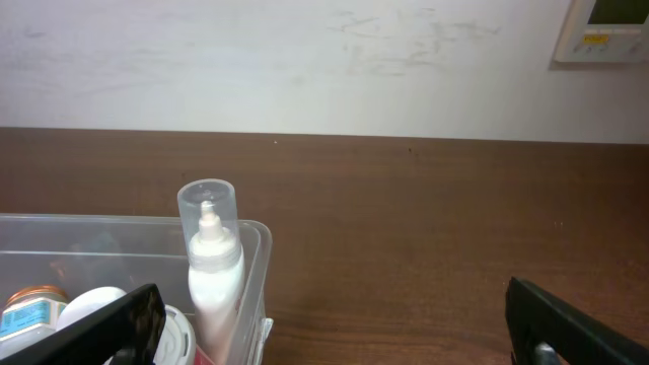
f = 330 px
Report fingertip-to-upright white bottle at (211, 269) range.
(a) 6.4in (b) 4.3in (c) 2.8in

b

